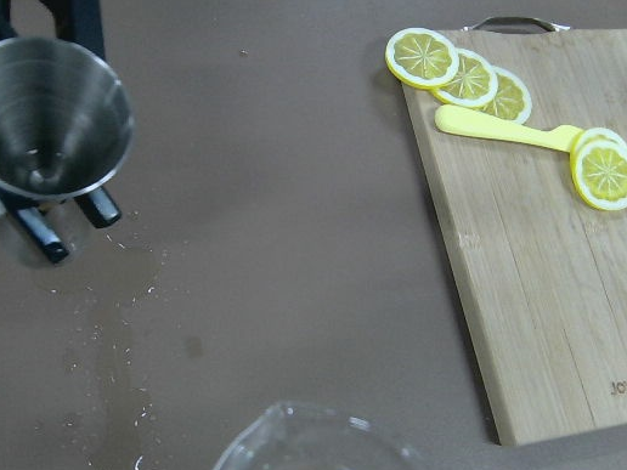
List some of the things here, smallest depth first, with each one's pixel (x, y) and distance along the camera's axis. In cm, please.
- yellow plastic knife: [453, 119], 42.6 cm
- lemon slice: [419, 57], 44.3 cm
- lemon slice: [475, 81], 44.4 cm
- lemon slice: [512, 101], 44.9 cm

